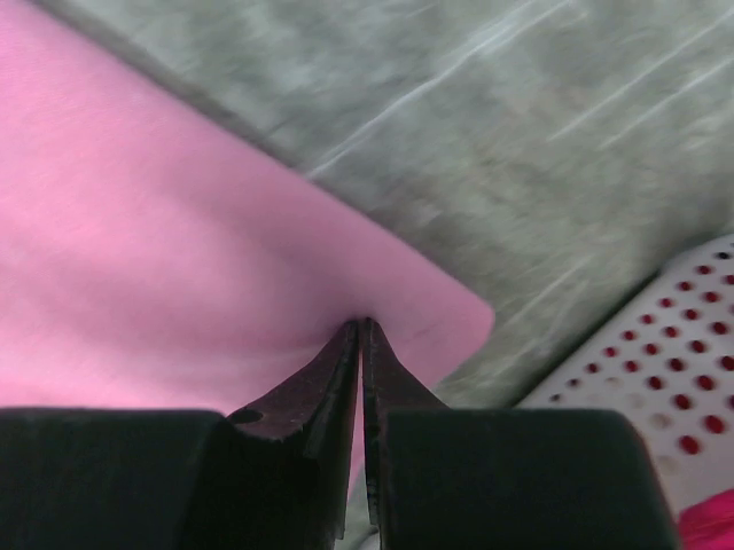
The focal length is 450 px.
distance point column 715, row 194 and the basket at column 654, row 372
9.1 cm

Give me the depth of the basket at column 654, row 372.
18.8 cm

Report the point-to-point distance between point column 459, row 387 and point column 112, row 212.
15.7 cm

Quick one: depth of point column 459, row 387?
20.5 cm

